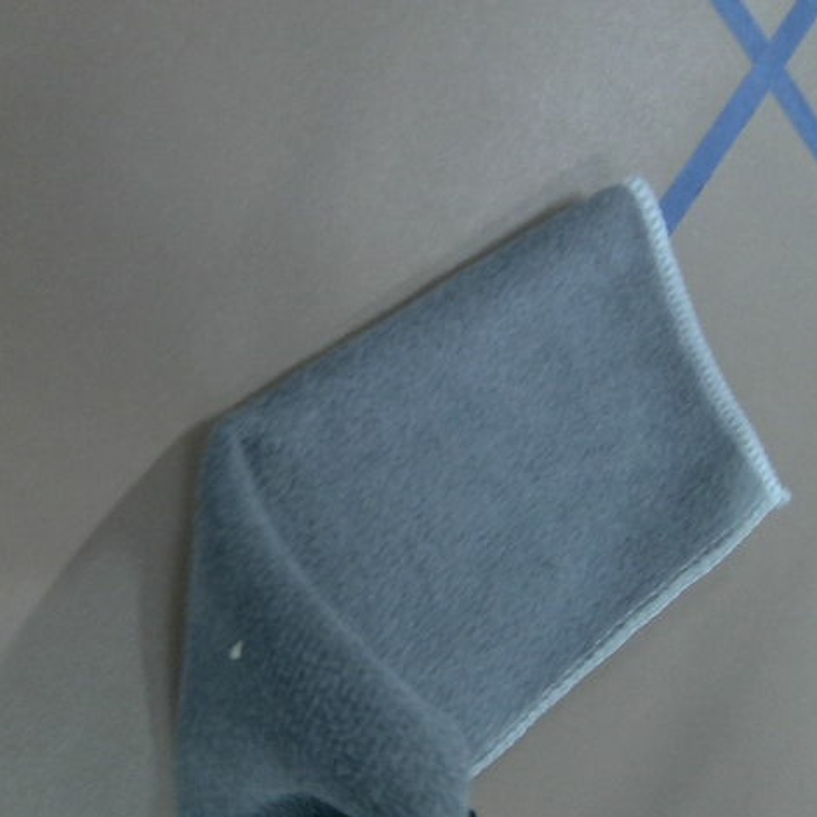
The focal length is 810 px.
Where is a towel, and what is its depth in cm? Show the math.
Location: (442, 517)
Opposite edges: (177, 727), (726, 386)
Span in the image = √((726 - 177)² + (727 - 386)²) = 646 px
True span ≈ 18.9 cm
Depth = focal length · true span / span in the image = 810 · 18.9 / 646 = 23.7 cm
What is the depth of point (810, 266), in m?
0.272
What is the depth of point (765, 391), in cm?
26.9
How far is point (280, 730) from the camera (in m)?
0.176
